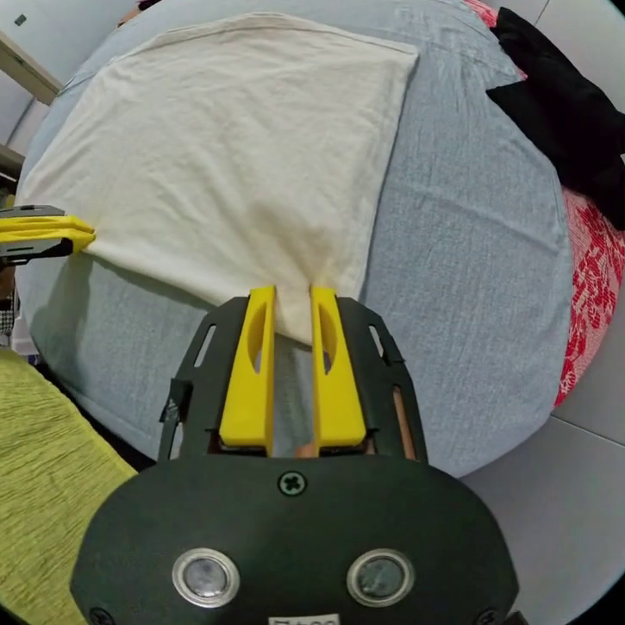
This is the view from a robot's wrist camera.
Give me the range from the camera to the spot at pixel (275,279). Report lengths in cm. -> 22.7
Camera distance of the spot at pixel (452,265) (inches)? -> 8.9
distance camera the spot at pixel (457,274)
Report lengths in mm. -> 225
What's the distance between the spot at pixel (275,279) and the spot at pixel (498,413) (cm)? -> 29.5
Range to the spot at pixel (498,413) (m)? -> 0.221
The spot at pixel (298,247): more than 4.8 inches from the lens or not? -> yes
